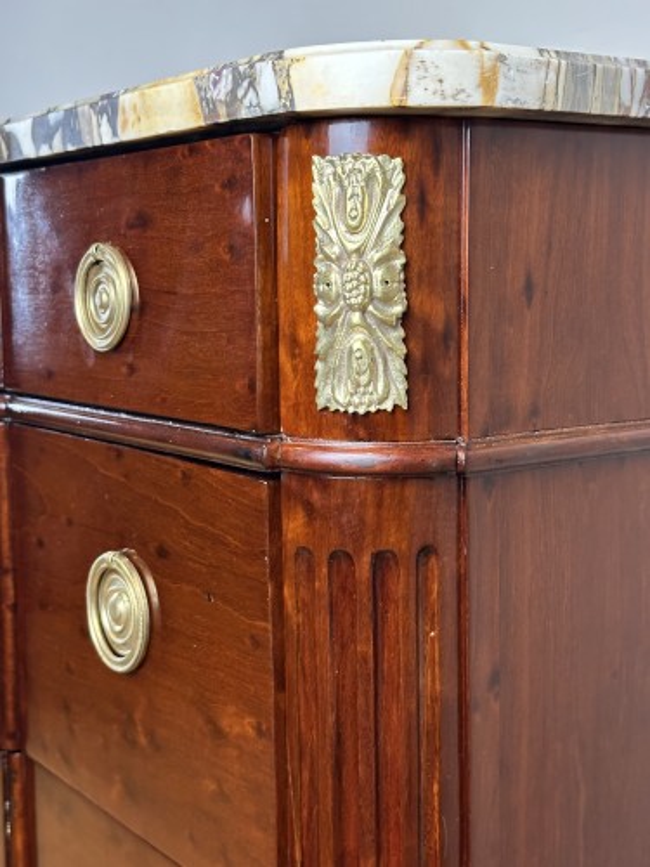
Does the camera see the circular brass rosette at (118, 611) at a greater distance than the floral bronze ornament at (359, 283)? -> Yes.
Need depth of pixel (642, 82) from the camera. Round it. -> I'd say 87 cm.
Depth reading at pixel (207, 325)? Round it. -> Its depth is about 90 cm.
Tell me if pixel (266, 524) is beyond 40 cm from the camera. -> Yes.
